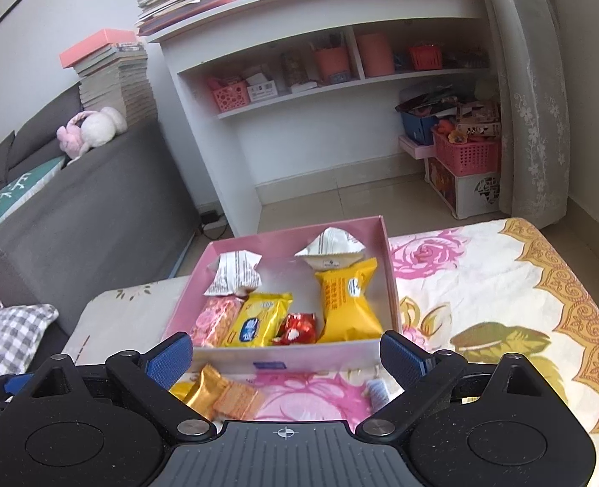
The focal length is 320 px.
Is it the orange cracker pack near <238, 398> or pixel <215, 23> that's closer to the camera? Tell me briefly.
That's the orange cracker pack near <238, 398>.

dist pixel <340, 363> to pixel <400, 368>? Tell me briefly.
Roughly 0.180 m in a straight line.

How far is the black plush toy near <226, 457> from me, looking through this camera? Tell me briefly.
I can't spot any black plush toy.

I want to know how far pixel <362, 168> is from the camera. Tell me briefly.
Depth: 1.257 m.

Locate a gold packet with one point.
<202, 392>

